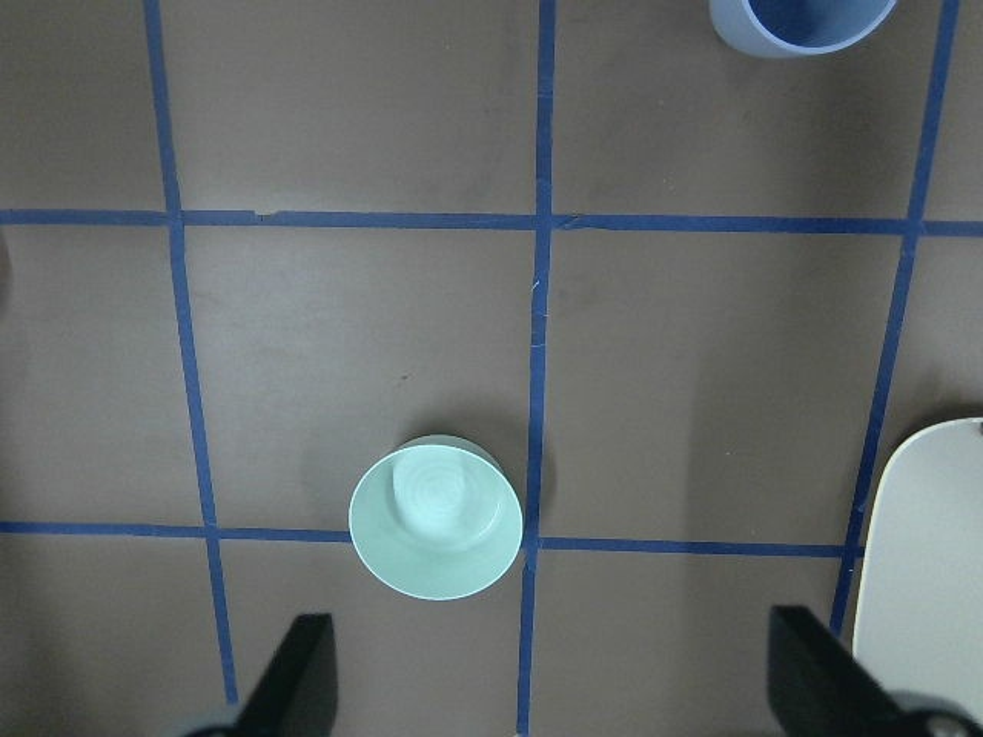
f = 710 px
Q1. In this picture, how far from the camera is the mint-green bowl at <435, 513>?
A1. 53.0 centimetres

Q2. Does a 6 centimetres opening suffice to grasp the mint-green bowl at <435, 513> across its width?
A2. no

